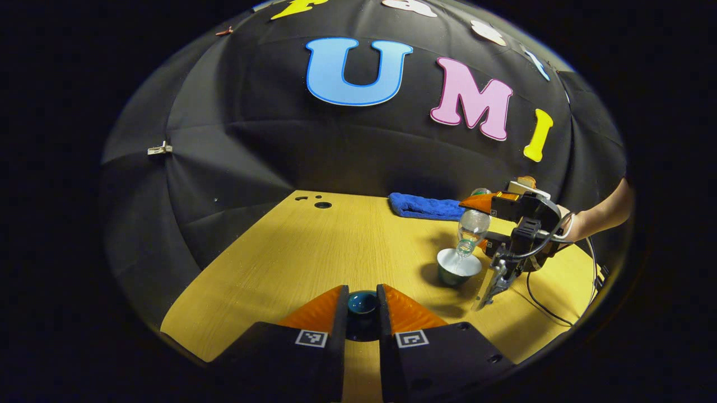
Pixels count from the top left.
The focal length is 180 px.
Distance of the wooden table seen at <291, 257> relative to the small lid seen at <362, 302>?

23.5cm

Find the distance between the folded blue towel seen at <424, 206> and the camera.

60.4cm

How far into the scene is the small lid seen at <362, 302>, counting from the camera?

11.9cm

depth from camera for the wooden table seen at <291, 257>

31.0cm

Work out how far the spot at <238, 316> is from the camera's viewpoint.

15.4cm

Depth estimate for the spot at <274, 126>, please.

49.4cm

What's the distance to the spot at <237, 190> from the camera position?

55.5cm

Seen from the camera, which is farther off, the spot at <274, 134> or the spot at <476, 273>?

the spot at <274, 134>

